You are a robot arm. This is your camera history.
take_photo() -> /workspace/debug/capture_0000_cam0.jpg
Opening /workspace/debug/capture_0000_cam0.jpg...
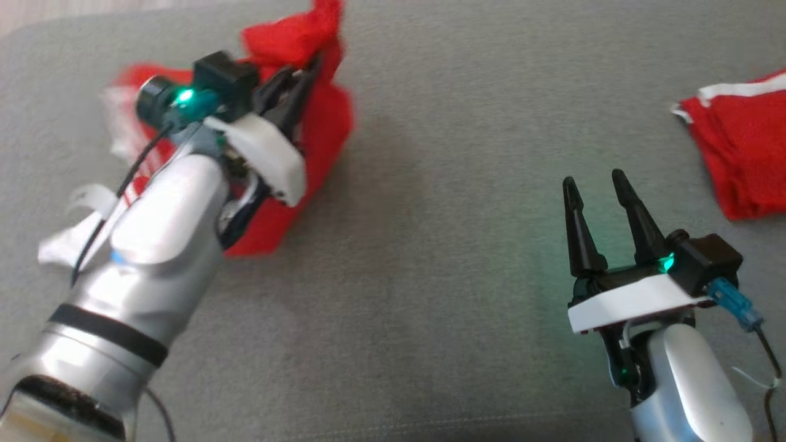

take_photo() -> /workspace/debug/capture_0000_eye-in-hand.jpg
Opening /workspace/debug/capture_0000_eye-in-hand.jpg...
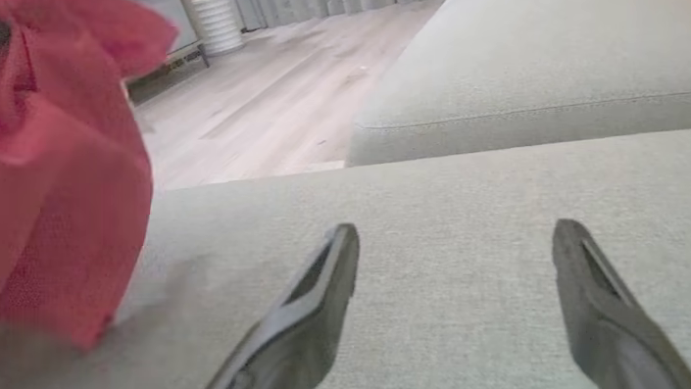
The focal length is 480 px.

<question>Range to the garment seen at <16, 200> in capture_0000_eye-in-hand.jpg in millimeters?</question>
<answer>Looks like 244 millimeters.</answer>
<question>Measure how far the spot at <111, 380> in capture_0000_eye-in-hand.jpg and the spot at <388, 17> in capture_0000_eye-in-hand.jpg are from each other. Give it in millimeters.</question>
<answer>About 3299 millimeters.</answer>
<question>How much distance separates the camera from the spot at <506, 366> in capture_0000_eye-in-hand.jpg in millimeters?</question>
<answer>Looks like 193 millimeters.</answer>
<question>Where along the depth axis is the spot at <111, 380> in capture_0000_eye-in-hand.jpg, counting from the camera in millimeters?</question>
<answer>Maybe 274 millimeters.</answer>
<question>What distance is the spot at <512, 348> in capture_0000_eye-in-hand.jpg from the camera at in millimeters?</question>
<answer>Its depth is about 199 millimeters.</answer>
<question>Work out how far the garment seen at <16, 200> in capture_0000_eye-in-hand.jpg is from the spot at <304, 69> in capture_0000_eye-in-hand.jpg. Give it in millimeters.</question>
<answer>2358 millimeters or so.</answer>
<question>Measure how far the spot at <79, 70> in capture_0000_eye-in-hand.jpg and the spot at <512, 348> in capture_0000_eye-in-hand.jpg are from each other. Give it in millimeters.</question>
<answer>Approximately 246 millimeters.</answer>
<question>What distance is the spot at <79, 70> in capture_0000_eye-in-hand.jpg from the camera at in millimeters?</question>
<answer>Estimated at 266 millimeters.</answer>
